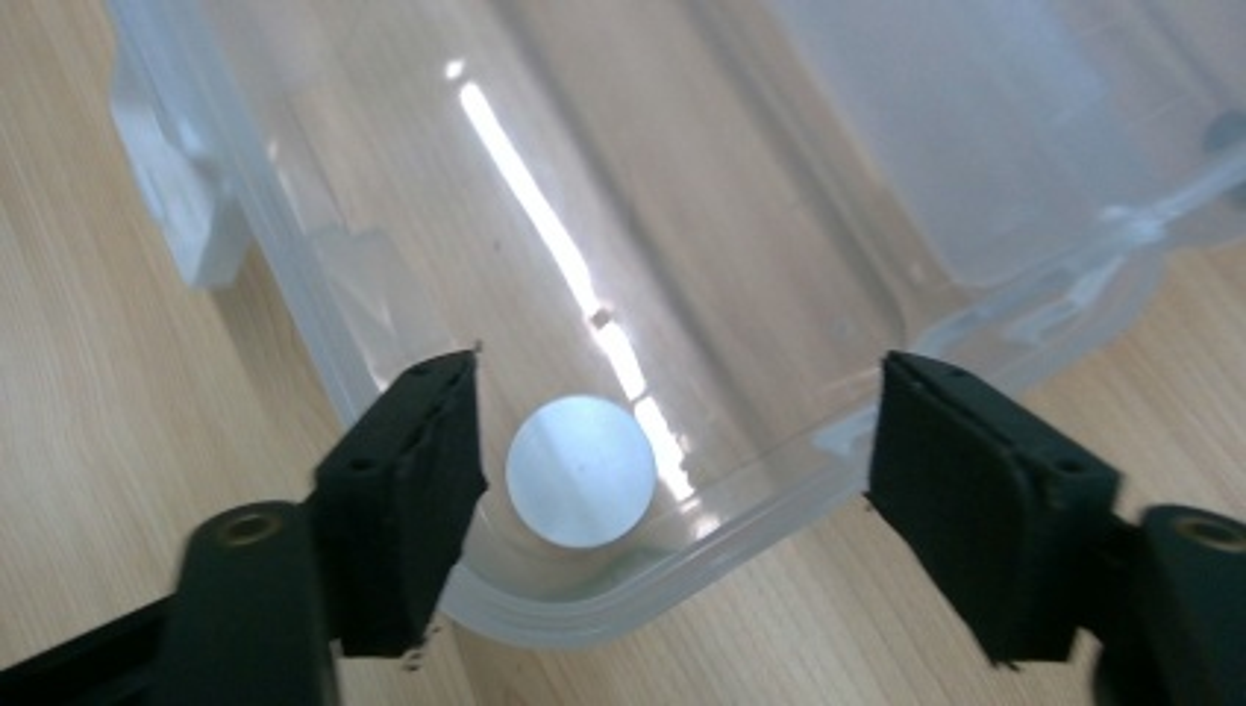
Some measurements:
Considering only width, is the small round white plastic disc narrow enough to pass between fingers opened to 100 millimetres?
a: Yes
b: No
a: Yes
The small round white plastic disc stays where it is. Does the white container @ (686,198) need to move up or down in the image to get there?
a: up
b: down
b: down
